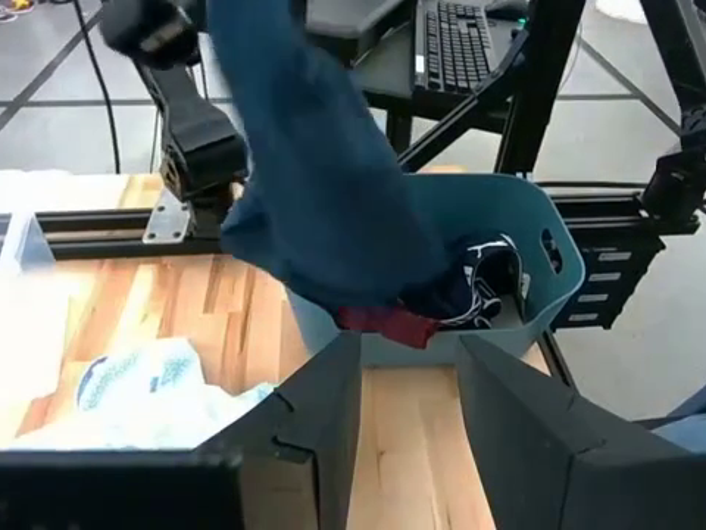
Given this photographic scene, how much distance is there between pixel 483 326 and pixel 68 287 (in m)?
0.463

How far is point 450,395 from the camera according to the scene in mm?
460

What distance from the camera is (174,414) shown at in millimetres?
356

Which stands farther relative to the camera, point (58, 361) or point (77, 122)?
point (77, 122)

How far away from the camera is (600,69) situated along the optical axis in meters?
3.238

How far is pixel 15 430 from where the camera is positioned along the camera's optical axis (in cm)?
43.0

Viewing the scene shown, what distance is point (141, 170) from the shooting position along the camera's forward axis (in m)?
2.158

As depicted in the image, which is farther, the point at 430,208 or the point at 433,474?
the point at 430,208

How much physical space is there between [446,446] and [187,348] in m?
0.269

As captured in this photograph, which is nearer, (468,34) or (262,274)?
(262,274)

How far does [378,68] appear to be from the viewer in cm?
83.7

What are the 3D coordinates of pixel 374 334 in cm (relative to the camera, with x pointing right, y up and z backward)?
(2.0, -6.4, -43.2)

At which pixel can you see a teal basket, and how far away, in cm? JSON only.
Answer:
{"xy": [539, 273], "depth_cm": 49.0}

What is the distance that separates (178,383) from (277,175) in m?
0.257

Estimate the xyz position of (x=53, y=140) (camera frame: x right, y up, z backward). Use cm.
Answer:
(-146.8, 61.0, -236.2)

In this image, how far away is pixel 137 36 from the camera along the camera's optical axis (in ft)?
0.987

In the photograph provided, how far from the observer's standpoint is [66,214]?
0.621m

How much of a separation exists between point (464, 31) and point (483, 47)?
0.230 ft
